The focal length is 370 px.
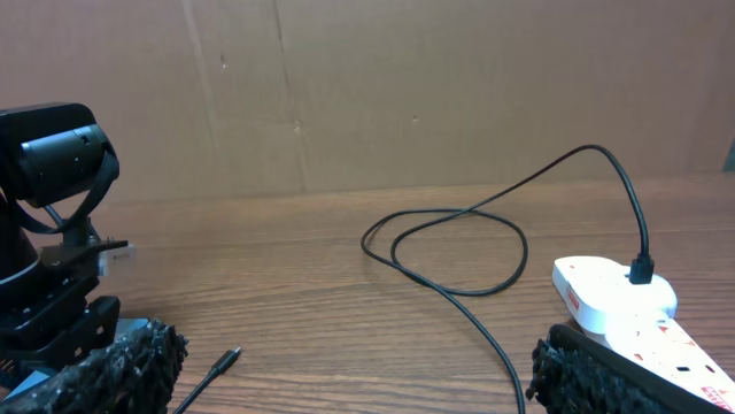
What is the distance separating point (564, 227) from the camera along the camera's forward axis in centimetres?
47.4

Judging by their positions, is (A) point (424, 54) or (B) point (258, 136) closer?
(A) point (424, 54)

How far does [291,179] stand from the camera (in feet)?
2.132

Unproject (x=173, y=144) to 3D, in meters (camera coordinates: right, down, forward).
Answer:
(-0.330, -0.107, 0.644)

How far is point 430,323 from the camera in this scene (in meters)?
0.347

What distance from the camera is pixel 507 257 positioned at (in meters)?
0.428

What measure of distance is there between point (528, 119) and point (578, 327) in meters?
0.347

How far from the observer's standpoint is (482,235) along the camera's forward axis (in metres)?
0.477

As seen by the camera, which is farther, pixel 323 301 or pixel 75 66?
pixel 75 66

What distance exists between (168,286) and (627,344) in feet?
1.505

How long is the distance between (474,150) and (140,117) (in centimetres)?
56.2

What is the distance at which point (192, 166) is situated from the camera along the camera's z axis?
0.659m

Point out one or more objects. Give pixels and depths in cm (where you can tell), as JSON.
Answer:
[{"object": "white socket", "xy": [616, 292], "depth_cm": 28.2}, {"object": "black usb cable", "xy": [230, 357]}, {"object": "cardboard wall", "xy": [343, 93], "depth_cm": 58.0}]

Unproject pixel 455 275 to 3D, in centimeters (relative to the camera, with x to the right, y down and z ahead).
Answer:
(10.0, 7.6, 40.7)

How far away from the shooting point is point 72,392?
0.199ft

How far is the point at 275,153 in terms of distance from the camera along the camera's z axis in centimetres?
63.2

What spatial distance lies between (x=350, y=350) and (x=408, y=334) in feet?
0.177

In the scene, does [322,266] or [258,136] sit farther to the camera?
[258,136]
